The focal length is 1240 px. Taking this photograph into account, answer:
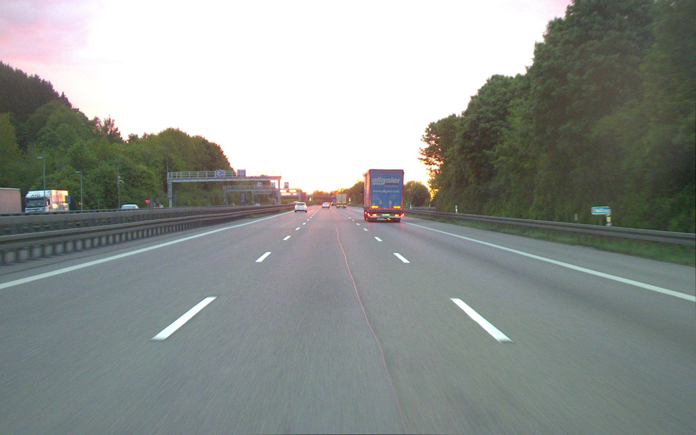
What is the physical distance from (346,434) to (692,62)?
38194 millimetres

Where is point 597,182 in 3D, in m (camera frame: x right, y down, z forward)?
(12.50, -1.53, 61.56)

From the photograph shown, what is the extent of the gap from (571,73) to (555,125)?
522cm

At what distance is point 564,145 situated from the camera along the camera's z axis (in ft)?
217

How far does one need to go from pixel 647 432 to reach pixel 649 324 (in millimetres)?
7734

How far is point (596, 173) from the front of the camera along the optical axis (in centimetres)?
6250

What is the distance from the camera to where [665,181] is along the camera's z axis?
50.9m

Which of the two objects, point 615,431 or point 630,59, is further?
point 630,59

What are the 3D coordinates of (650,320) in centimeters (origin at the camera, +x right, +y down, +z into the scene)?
(409, 143, 1668)

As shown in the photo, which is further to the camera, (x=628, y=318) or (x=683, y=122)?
(x=683, y=122)

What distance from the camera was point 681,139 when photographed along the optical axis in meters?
49.5

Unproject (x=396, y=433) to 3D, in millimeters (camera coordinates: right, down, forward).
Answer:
(344, 1480, 8394)

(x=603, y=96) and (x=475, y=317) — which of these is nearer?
(x=475, y=317)

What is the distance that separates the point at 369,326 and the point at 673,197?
123 feet

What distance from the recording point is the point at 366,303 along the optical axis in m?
18.6

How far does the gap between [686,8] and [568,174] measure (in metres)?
28.5

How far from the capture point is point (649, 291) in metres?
21.7

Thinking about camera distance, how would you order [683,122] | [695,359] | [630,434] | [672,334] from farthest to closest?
[683,122]
[672,334]
[695,359]
[630,434]

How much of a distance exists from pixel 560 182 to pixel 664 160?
2473 cm

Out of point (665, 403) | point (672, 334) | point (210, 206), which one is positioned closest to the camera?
point (665, 403)

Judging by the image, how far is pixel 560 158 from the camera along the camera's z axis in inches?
2874

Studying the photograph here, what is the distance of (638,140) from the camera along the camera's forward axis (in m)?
54.8

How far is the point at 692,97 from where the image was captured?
49.6 m
